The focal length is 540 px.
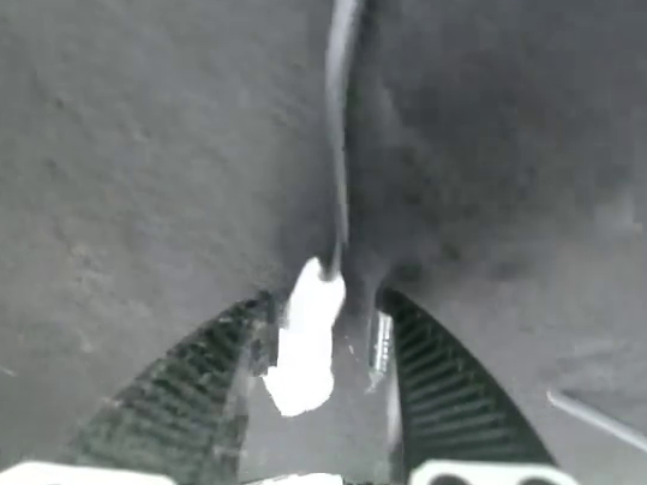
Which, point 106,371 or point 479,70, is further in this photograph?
point 106,371

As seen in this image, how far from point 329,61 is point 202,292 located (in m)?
0.070

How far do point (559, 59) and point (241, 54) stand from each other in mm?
47

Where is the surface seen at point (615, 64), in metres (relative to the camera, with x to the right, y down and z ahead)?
(0.044, -0.027, 0.082)

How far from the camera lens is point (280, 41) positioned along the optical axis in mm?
78

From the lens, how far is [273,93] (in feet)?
0.281

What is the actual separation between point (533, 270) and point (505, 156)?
0.038 meters

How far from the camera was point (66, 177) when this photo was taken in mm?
100

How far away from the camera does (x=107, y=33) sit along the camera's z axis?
7.7 centimetres

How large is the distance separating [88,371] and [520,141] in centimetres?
13.9

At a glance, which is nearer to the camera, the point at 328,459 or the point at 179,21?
the point at 179,21

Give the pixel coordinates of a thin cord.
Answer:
[337, 112]

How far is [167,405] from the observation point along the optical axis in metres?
0.093

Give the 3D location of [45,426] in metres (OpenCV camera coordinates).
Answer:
(-0.103, 0.068, 0.202)

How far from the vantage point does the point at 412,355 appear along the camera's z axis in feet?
0.349

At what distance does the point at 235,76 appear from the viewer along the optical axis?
0.083 meters

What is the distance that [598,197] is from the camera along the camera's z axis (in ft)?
0.346

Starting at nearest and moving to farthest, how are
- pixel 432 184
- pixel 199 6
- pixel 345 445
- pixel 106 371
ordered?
pixel 199 6
pixel 432 184
pixel 106 371
pixel 345 445
